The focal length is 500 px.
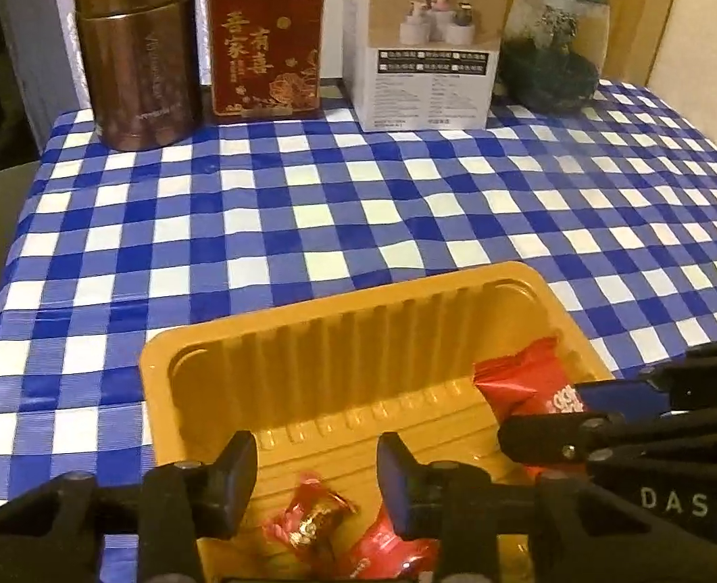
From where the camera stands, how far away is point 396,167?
0.443 meters

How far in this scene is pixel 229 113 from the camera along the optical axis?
46.5 centimetres

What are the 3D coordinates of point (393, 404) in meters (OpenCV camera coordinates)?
(0.020, 0.063, 0.278)

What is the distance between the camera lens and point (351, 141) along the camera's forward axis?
1.541ft

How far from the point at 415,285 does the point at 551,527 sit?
0.188 m

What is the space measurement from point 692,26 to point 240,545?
2.797 ft

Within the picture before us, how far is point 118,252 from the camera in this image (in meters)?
0.341

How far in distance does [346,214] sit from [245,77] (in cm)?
17.9

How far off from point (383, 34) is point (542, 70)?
0.700 feet

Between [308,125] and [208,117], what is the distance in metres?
0.103

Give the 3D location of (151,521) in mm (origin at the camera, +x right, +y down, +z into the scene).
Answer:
(-34, 38, 72)

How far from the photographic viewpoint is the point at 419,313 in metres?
0.257

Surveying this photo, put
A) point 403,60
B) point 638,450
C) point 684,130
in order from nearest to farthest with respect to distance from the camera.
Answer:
point 638,450 < point 403,60 < point 684,130

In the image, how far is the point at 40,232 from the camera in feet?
1.137

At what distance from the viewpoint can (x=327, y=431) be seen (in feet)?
0.865

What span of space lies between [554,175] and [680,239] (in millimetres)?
143

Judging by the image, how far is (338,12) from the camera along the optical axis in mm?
512

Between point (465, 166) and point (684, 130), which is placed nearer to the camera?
point (465, 166)

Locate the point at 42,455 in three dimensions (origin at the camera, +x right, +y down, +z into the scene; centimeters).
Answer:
(-17.3, 8.9, 22.7)

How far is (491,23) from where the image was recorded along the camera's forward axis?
1.363ft

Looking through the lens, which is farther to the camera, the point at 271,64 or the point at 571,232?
the point at 271,64

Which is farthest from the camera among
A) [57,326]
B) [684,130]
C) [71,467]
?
[684,130]

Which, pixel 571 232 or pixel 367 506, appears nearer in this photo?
pixel 367 506
